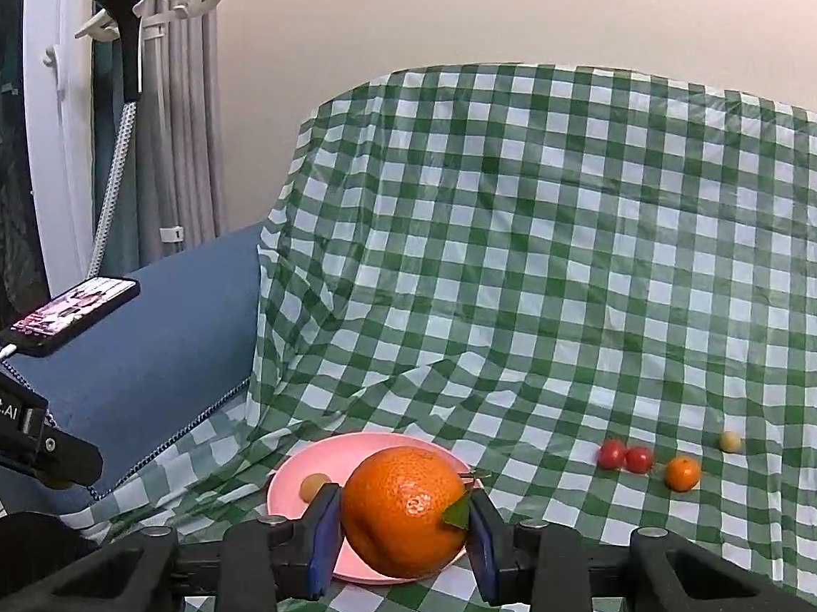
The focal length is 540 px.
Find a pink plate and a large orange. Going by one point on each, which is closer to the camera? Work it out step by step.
Pink plate: pixel (333, 457), depth ≈ 53.8 cm
Large orange: pixel (396, 496), depth ≈ 12.7 cm
Depths: 12.7 < 53.8
Answer: large orange
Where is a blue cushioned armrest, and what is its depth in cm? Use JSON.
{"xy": [134, 380], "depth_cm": 46.1}
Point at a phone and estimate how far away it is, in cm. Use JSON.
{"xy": [91, 299], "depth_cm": 48.3}
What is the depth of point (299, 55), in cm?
99.0
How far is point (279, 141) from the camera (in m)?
1.101
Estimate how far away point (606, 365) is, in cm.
68.4
